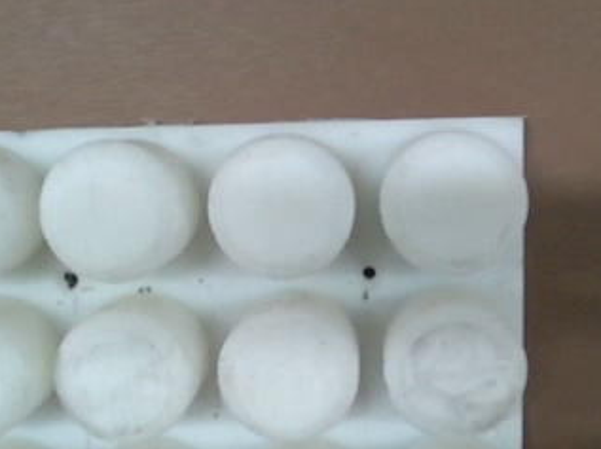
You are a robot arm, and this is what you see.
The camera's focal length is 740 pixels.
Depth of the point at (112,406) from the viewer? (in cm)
14cm
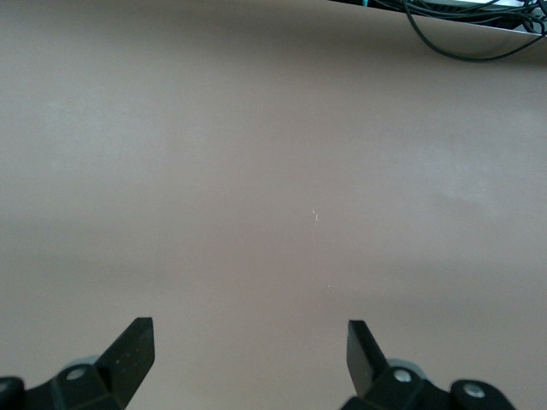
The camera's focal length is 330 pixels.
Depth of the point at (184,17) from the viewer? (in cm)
54cm
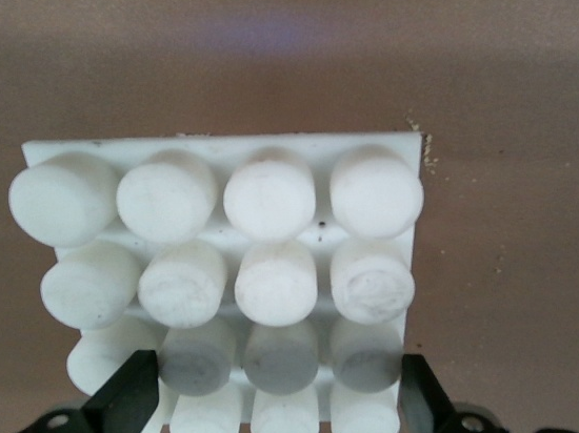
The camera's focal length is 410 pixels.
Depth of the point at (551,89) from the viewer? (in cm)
12cm
